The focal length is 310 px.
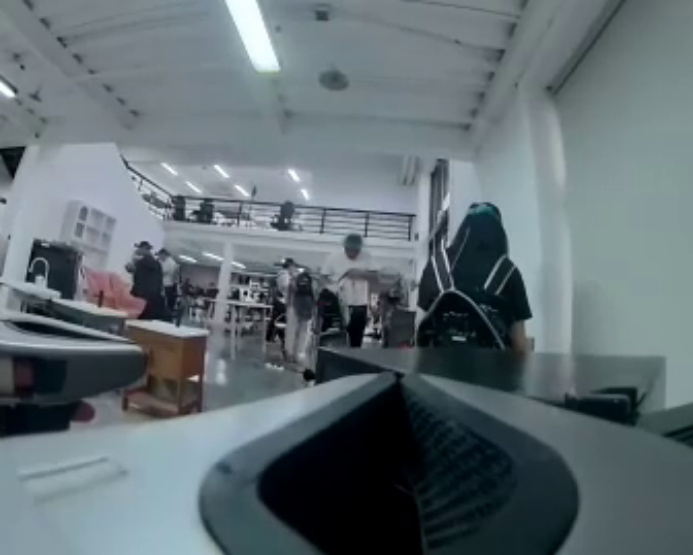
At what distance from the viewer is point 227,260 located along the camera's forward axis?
17.014 ft

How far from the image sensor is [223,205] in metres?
5.32

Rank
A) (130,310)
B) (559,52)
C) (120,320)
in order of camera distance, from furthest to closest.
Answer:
(130,310), (120,320), (559,52)

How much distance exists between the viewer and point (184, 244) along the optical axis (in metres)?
5.43

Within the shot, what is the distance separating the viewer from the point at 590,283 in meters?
1.29

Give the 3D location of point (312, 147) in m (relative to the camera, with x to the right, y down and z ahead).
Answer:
(-0.369, -1.287, 2.948)

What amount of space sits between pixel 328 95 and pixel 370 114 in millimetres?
459

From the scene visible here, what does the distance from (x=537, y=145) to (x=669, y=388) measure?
1485 mm

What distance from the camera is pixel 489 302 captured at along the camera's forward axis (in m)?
1.06

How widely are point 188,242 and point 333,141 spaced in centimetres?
375.9

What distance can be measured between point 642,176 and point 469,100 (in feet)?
6.04

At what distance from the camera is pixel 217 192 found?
528.0 cm

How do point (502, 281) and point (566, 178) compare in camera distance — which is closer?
point (502, 281)

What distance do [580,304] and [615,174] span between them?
27.68 inches

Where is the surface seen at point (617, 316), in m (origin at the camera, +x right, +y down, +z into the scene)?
(1.197, 0.228, 1.093)

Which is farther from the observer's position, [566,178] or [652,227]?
[566,178]

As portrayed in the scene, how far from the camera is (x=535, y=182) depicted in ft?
5.02

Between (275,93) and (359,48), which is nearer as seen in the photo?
(359,48)

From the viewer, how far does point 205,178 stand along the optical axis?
506.6cm

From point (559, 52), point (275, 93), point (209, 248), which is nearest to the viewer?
point (559, 52)

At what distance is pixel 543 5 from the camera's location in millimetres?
1103

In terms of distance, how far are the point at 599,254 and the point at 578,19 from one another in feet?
4.35

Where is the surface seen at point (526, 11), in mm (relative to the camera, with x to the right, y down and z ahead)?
(1080, -1633, 1275)
